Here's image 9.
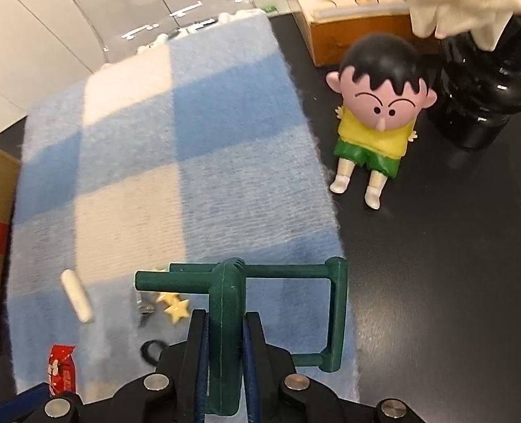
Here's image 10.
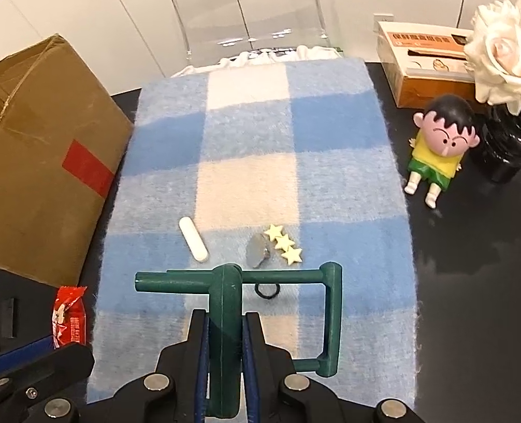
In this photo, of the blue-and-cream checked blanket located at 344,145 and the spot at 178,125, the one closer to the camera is the blue-and-cream checked blanket located at 344,145.
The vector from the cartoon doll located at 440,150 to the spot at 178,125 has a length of 367mm.
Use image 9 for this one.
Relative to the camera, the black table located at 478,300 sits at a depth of 213mm.
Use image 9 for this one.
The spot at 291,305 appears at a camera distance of 242mm.
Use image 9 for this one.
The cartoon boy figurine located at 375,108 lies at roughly 201mm from the camera.
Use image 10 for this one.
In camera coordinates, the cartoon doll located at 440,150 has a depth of 320mm.
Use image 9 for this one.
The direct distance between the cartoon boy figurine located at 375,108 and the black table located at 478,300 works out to 174mm.
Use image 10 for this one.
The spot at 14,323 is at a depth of 372mm.
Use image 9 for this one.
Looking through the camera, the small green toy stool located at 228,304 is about 112mm away.
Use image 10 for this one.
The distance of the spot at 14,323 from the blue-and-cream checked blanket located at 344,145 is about 565mm.
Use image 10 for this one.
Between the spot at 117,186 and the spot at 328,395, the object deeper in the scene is the spot at 117,186.
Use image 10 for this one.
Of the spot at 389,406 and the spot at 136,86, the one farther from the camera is the spot at 136,86.
